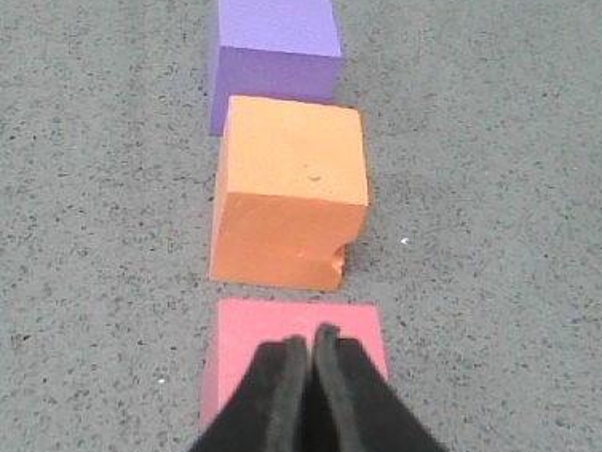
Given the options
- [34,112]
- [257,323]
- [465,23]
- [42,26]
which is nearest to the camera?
[257,323]

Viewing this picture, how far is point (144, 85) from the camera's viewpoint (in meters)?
0.436

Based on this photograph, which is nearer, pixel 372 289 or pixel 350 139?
pixel 350 139

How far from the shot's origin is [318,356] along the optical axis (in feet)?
0.372

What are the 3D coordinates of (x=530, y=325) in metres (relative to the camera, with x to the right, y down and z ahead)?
(0.110, 0.047, 0.376)

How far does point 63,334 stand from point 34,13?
0.728 feet

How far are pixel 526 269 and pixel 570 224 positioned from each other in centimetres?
4.8

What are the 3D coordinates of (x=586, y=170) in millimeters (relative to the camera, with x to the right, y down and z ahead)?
(168, -33, 459)

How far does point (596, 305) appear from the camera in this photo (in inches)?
15.40

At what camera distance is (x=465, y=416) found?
337 mm

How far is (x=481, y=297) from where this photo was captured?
1.250ft

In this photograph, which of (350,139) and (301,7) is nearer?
(350,139)

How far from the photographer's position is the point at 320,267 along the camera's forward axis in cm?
35.2

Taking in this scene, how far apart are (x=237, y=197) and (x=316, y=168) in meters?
0.038

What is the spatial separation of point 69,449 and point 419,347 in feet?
0.507

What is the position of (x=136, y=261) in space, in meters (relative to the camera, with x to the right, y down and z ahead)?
(-0.075, 0.016, 0.359)

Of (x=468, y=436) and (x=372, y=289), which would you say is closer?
(x=468, y=436)

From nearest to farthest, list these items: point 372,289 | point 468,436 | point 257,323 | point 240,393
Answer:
point 240,393
point 257,323
point 468,436
point 372,289

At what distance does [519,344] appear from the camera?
36.8cm

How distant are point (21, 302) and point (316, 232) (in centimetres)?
12.9

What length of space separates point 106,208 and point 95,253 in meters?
0.028

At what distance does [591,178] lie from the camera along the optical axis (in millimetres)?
454

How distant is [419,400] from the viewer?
0.338 m
